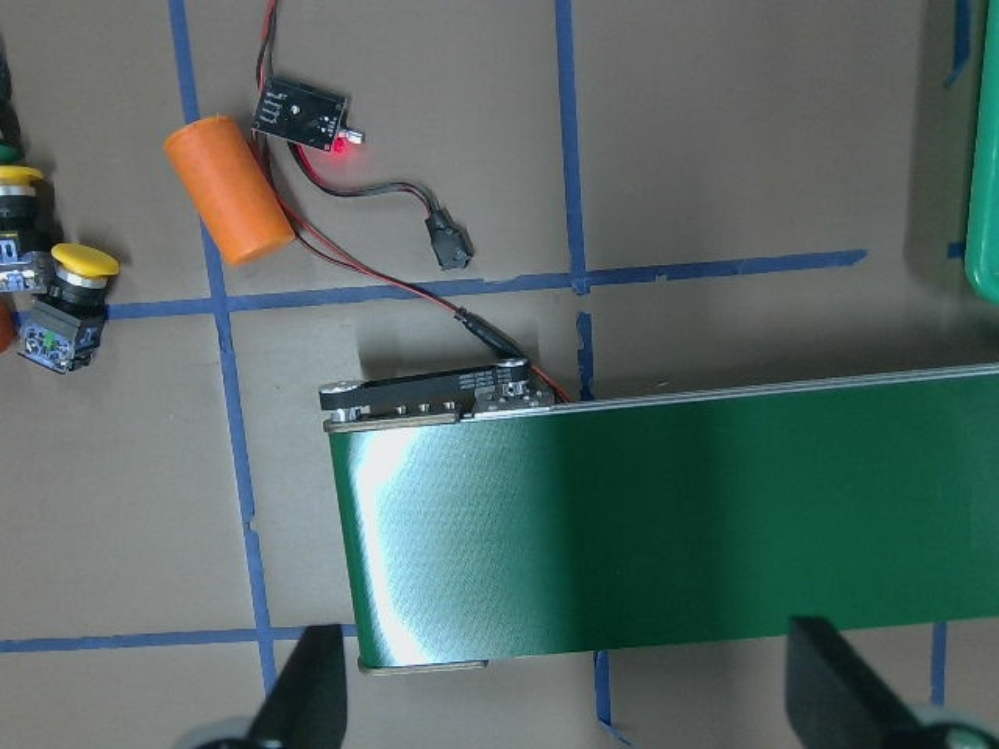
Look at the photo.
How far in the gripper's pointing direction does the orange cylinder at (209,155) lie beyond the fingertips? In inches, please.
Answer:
11.6 in
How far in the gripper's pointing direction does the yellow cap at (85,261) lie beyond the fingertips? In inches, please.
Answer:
12.1 in
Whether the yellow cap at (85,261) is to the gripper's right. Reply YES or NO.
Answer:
NO
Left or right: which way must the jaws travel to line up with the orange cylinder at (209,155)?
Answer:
left
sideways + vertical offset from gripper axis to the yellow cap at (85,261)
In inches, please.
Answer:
10.9 in left, then 3.9 in up
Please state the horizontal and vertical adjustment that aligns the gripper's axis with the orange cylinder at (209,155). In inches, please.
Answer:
7.5 in left, then 6.4 in up
